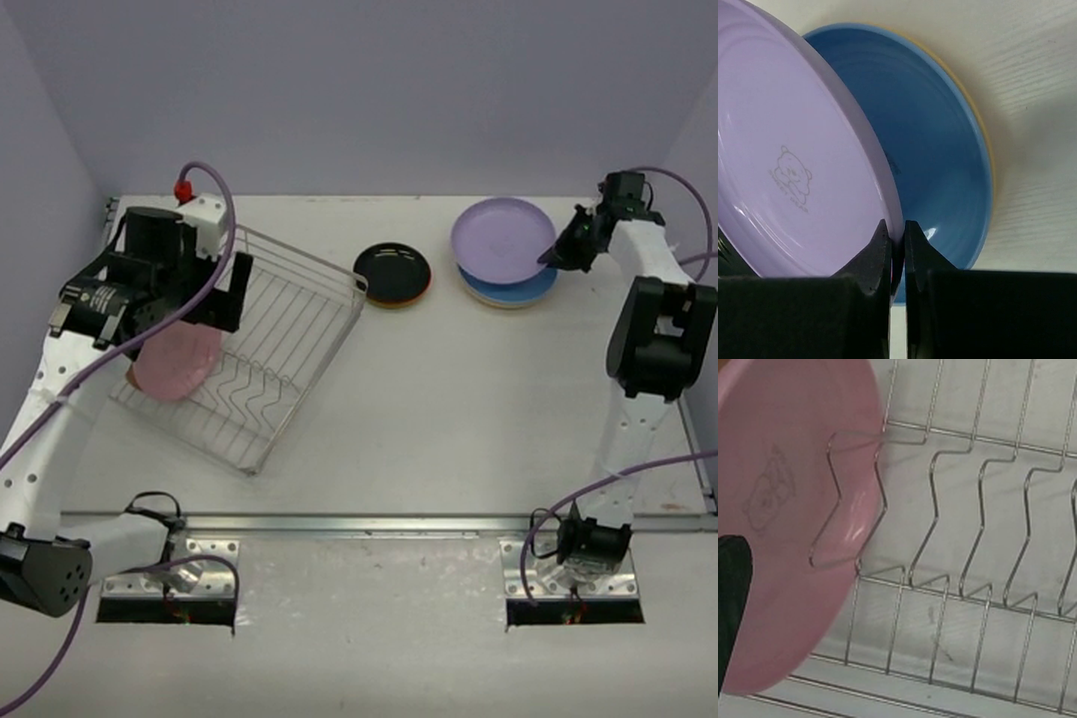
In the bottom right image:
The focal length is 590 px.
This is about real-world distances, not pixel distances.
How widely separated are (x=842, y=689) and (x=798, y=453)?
18.0cm

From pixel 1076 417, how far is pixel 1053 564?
10.2cm

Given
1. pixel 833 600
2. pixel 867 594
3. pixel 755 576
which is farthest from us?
pixel 867 594

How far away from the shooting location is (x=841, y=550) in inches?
15.76

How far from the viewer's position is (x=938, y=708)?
43.1 centimetres

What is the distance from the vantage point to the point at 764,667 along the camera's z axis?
0.323 metres

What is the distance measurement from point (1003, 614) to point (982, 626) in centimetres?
1.7

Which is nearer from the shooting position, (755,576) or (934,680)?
(755,576)

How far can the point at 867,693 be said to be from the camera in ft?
1.438

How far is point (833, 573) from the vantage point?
1.286 feet

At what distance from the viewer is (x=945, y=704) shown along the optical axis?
43.0cm

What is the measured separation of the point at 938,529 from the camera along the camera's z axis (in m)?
0.412

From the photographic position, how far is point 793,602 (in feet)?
1.172

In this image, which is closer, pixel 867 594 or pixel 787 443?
pixel 787 443

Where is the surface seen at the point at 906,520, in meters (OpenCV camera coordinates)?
(0.007, -0.013, 0.416)

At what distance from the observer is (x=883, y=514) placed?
0.416m

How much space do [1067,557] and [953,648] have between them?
10.1 cm

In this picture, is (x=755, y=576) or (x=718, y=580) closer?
(x=718, y=580)

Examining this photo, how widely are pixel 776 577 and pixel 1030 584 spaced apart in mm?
173

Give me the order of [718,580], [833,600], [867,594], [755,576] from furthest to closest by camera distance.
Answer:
[867,594] > [833,600] > [755,576] > [718,580]

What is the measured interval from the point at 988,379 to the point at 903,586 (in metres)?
0.155

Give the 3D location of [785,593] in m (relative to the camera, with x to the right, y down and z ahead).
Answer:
(-0.064, 0.031, 0.352)

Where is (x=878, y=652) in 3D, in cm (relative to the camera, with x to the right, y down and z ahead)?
(-1.3, 7.9, 43.1)
